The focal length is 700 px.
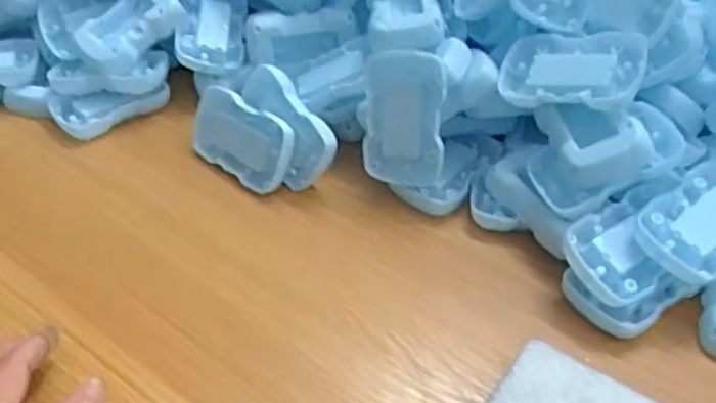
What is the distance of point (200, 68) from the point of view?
567mm

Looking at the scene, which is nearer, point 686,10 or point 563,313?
point 563,313

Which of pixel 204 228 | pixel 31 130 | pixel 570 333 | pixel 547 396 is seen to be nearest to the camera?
pixel 547 396

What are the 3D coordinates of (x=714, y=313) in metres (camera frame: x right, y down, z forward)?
(0.206, 0.065, 0.406)

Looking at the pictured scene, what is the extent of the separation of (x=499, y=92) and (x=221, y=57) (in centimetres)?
23.2

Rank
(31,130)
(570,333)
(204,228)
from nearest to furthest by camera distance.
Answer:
(570,333) → (204,228) → (31,130)

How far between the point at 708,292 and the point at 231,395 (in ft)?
0.937

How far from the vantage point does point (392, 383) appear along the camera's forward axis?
1.252 ft

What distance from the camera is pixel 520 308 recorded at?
427 millimetres

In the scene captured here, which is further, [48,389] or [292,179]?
[292,179]

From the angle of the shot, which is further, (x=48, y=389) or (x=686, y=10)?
(x=686, y=10)

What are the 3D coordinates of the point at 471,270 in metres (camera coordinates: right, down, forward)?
(0.072, 0.044, 0.447)

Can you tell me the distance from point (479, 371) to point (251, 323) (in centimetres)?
13.1

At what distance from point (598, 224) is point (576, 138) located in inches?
2.21

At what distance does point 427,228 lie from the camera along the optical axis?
0.474 meters

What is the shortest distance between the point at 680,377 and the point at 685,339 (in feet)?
0.089

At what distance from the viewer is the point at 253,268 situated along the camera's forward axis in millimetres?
435

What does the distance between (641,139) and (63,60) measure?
44.1cm

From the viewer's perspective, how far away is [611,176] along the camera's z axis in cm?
42.3

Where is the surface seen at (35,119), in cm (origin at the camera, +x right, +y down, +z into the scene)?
(-25.7, -6.5, 56.0)

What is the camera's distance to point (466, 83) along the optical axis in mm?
468

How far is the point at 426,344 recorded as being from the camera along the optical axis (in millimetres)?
404

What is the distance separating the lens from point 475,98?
0.471 m
